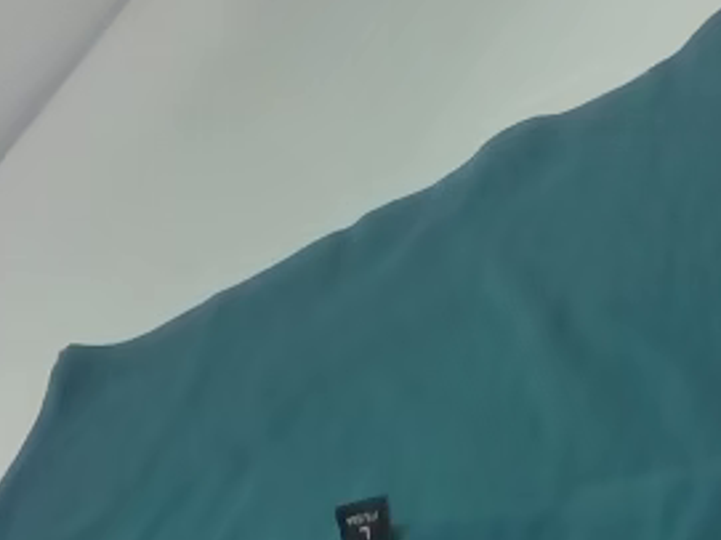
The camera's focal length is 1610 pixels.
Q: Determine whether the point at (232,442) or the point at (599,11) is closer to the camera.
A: The point at (232,442).
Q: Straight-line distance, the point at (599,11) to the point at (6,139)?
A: 74 cm.
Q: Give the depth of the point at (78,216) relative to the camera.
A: 98 cm.
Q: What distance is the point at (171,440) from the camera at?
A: 61 cm.
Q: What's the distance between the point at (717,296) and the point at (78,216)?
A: 61 cm.
